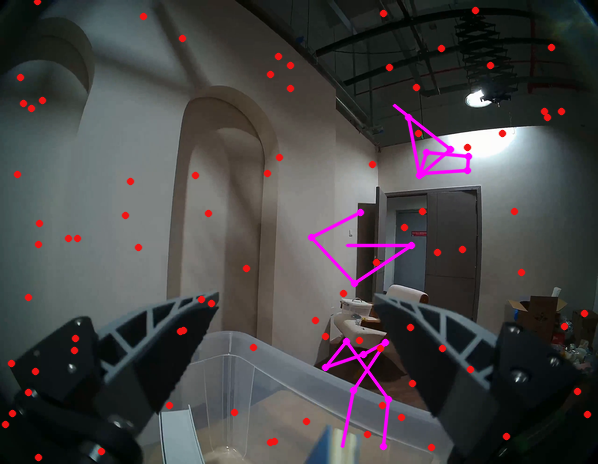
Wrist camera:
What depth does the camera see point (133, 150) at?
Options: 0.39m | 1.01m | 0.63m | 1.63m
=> 1.01m
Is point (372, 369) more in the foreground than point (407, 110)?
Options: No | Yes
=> Yes
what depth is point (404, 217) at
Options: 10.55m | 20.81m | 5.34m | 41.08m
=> 5.34m
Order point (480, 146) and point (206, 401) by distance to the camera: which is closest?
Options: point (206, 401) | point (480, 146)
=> point (206, 401)
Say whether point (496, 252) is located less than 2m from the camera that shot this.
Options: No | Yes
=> No
